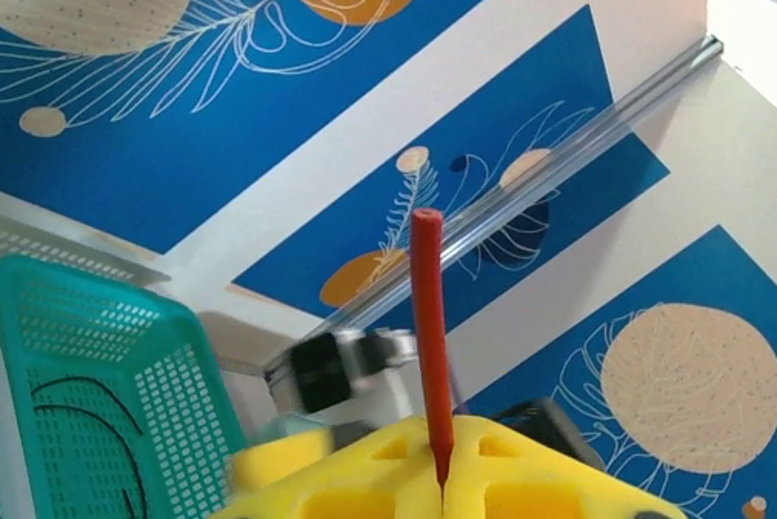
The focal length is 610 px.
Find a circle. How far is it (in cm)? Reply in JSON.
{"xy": [691, 376], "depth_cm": 85.6}
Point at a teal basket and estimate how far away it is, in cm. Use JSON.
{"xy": [131, 433], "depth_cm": 68.5}
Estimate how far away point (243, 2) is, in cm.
54.7
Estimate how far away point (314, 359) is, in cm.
33.9
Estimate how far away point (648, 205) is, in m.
0.962
